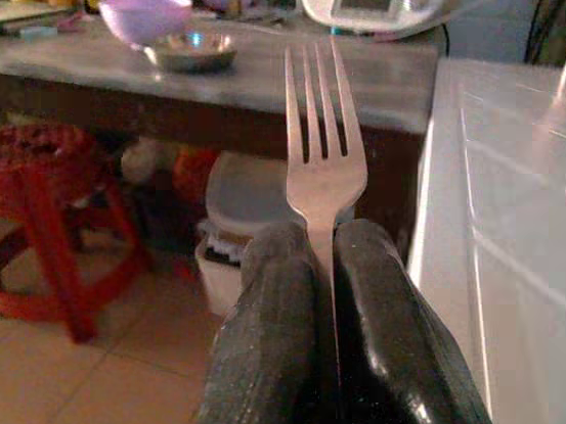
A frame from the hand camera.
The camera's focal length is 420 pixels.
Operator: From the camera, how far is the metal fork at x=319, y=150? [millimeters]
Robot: about 123mm
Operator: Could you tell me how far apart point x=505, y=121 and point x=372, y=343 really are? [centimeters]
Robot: about 41cm
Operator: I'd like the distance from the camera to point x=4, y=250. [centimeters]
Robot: about 103cm
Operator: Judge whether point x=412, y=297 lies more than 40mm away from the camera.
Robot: yes
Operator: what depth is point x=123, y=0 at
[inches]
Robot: about 27in
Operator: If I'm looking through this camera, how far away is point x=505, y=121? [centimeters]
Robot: about 40cm
